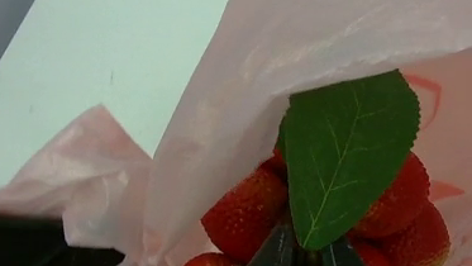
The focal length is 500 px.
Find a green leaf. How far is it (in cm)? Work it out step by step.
Position in the image: (351, 131)
Edges: (289, 175), (410, 148)
Size in pixels = √((410 − 289)² + (175 − 148)²) = 124 px
Real size ≈ 3.5 cm
Distance = focal length × real size ÷ size in pixels = 500 × 3.5 ÷ 124 = 14.1 cm
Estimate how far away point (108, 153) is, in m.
0.223
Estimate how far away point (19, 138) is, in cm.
53.9
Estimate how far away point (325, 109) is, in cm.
14.4
